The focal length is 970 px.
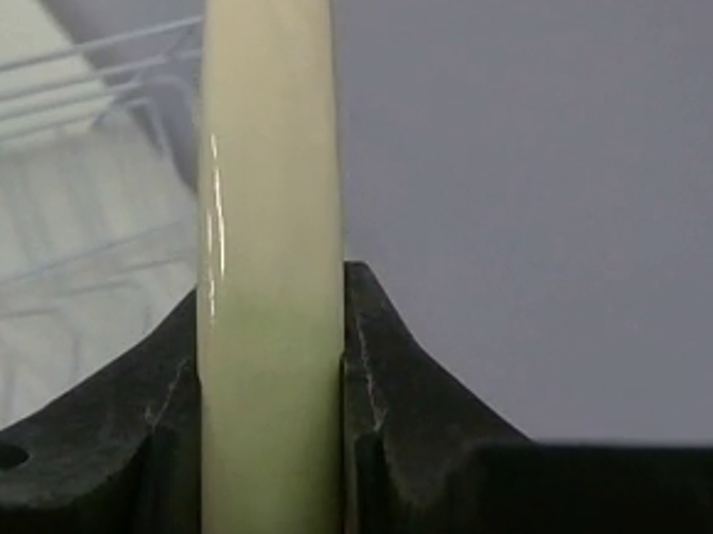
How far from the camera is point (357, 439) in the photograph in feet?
0.271

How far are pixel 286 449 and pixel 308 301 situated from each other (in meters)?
0.016

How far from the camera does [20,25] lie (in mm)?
461

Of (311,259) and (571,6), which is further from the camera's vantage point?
(571,6)

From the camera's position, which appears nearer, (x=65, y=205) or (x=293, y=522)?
(x=293, y=522)

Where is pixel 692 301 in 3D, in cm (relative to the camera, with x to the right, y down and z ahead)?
(12.5, 1.2, 36.7)

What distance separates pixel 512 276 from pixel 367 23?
12.9 cm

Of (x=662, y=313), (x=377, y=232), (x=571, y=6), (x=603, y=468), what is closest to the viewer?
(x=603, y=468)

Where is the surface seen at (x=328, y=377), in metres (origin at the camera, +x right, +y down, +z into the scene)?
(-0.003, 0.012, 0.106)

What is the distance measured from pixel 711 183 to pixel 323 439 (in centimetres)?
25.3

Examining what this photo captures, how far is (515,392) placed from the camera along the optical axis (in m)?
0.482

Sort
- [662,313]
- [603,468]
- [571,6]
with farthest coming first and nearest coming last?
1. [662,313]
2. [571,6]
3. [603,468]

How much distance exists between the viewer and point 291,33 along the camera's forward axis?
0.387ft

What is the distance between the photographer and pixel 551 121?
0.341 m

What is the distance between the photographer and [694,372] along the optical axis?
0.396 m

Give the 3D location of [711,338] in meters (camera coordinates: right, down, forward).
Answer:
(0.135, 0.026, 0.375)

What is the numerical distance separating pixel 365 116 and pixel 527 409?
177mm

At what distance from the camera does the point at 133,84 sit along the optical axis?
0.472 metres

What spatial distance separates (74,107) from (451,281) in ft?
0.668

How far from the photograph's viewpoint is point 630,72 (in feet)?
1.006

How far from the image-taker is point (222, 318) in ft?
0.350

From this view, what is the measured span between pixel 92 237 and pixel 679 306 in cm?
27.1

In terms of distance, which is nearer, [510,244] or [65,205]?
[510,244]
